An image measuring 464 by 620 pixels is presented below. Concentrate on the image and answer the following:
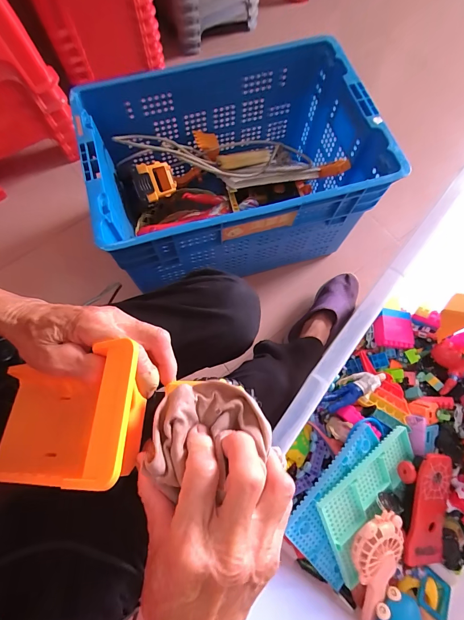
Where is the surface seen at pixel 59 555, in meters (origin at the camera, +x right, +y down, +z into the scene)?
(-0.150, 0.214, 0.268)

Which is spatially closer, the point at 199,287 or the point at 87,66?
the point at 199,287

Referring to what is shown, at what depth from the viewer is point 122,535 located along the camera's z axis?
294 mm

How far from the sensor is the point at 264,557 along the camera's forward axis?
0.616ft

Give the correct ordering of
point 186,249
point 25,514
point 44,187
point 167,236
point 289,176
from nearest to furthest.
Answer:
point 25,514
point 167,236
point 186,249
point 289,176
point 44,187

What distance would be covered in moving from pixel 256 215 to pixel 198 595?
1.722 ft

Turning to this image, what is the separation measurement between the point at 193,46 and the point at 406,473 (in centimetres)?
134.2

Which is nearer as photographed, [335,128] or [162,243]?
[162,243]

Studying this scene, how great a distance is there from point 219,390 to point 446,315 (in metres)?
0.573

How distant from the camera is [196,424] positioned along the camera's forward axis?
0.235 meters

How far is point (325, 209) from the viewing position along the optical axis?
63.5 cm

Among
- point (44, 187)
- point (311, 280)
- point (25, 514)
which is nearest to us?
point (25, 514)

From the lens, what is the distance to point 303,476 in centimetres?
61.8

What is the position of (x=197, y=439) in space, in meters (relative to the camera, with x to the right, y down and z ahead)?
(-0.024, 0.090, 0.219)

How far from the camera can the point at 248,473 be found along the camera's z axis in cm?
18.0

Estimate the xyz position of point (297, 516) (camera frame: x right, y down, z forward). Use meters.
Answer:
(0.109, 0.346, 0.527)

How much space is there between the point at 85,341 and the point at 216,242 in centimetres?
43.2

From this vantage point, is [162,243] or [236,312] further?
[162,243]

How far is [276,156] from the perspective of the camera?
2.641 ft

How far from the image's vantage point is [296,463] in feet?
2.053

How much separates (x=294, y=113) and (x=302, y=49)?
151mm

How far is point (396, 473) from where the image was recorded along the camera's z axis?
2.015 feet

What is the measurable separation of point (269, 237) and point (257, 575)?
59.2cm
